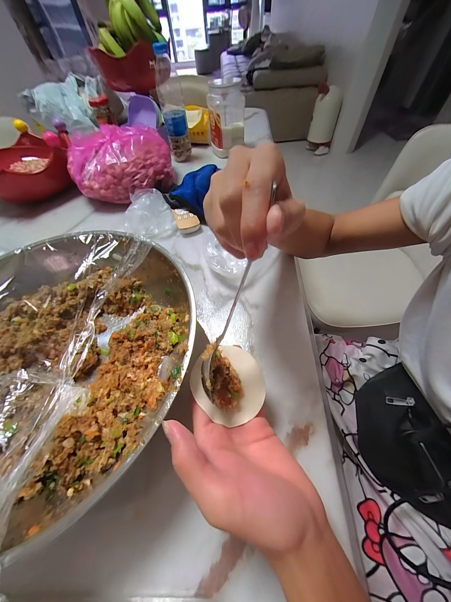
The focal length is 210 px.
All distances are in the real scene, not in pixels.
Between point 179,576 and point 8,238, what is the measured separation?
64.9 cm

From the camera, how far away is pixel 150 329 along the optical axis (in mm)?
285

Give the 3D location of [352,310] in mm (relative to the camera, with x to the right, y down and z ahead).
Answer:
(415, 32, 671)

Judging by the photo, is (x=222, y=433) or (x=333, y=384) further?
(x=333, y=384)

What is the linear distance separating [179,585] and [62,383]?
0.673 feet

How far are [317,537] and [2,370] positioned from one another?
0.336m

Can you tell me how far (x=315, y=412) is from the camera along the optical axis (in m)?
0.236

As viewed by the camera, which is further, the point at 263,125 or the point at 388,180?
the point at 263,125

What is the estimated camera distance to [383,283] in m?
0.634

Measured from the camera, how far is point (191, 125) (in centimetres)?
63.2

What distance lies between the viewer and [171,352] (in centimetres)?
27.5

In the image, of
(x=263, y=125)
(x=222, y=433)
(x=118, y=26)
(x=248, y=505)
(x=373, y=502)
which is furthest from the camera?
(x=263, y=125)

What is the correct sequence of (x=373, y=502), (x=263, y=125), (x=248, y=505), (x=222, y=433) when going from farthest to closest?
(x=263, y=125), (x=373, y=502), (x=222, y=433), (x=248, y=505)

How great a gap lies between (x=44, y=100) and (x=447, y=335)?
1136 millimetres

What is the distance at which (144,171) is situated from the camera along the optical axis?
1.495ft

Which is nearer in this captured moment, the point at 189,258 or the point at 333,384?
the point at 189,258

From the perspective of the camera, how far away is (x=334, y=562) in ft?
0.420

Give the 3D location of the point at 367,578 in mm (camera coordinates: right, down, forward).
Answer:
(220, 428, 317)

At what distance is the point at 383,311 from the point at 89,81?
3.938 ft

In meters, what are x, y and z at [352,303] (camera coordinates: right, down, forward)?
(0.412, 0.009, 0.667)

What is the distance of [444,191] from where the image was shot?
0.716 ft

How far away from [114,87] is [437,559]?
125.5cm

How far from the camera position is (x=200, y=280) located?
36.4 cm
